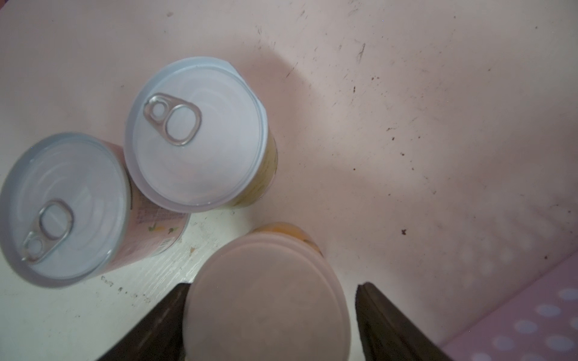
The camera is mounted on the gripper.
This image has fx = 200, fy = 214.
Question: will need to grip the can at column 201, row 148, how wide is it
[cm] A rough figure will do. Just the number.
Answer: 8

